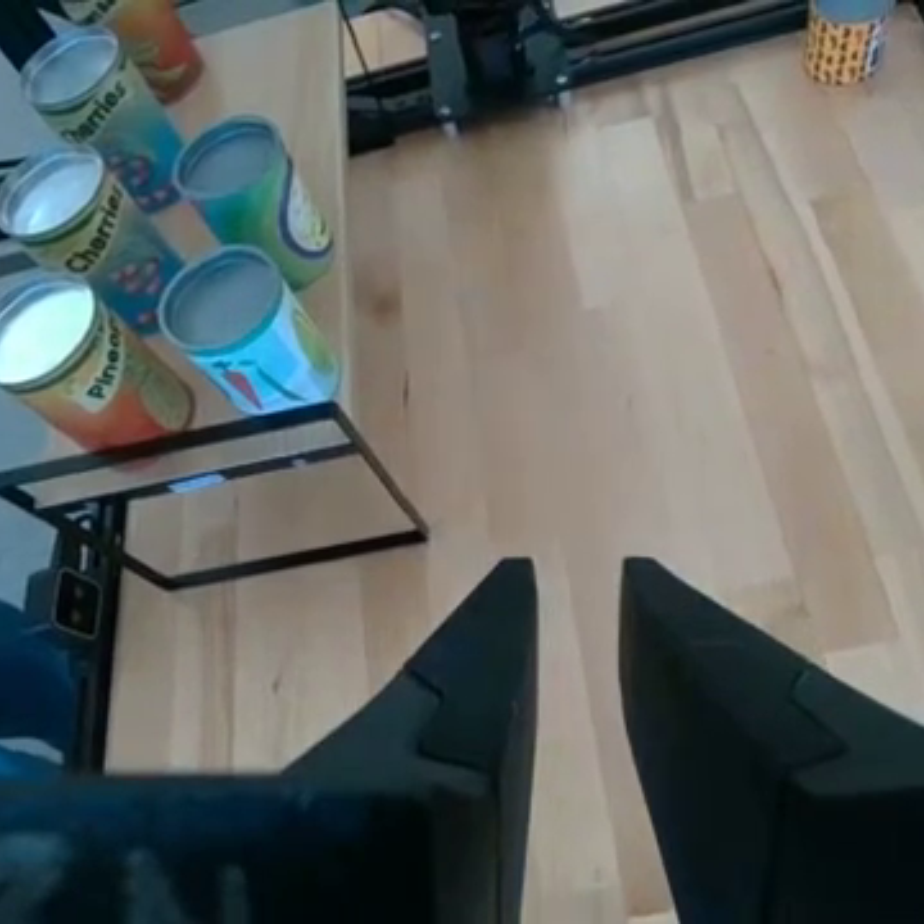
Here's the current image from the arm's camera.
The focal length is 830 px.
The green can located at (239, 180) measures 56 millimeters across.
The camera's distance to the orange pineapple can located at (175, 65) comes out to 616 millimeters.
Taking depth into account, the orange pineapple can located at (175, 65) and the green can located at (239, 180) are 237 millimeters apart.
